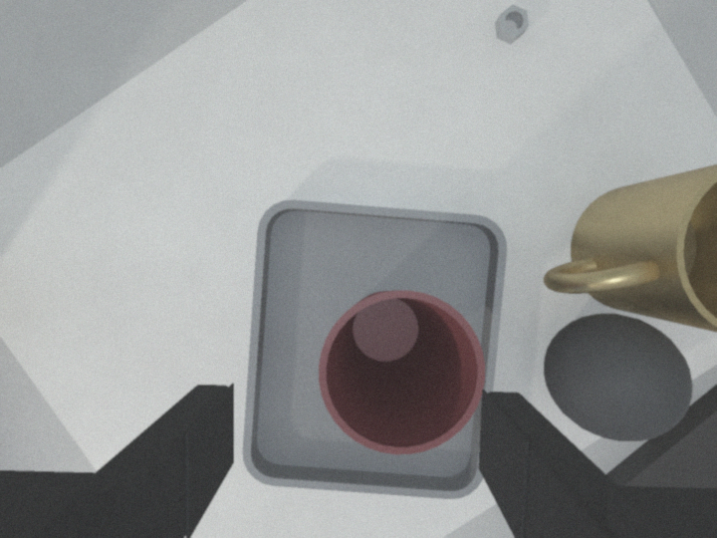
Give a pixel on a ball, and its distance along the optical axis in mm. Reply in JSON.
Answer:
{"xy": [617, 377], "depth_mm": 178}

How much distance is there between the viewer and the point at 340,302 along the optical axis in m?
0.234

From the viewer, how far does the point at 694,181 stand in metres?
0.163

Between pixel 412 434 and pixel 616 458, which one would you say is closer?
pixel 412 434

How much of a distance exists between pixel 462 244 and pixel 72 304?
24.6 centimetres

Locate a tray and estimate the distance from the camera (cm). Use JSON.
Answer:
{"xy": [312, 298], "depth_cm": 23.4}

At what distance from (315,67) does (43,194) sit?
18.5 cm

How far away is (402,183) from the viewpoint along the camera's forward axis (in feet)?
0.767

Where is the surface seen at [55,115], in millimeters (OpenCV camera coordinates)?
(-186, -94, 232)

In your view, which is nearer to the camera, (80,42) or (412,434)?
(412,434)

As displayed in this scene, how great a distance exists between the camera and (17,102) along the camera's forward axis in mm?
231

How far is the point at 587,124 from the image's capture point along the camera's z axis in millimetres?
233

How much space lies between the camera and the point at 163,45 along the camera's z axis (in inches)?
9.06

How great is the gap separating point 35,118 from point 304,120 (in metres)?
0.165

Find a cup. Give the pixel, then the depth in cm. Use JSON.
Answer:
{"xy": [401, 372], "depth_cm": 21.4}

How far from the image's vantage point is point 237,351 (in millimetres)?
239

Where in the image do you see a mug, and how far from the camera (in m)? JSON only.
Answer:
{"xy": [651, 242], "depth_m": 0.171}

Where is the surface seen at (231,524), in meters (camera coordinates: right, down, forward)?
(-0.082, 0.165, 0.244)

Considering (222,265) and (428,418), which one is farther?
(222,265)

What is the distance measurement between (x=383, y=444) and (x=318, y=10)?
0.242 meters

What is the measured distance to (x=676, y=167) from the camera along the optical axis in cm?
23.4

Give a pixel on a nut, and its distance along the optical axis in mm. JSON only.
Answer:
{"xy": [515, 17], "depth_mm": 226}
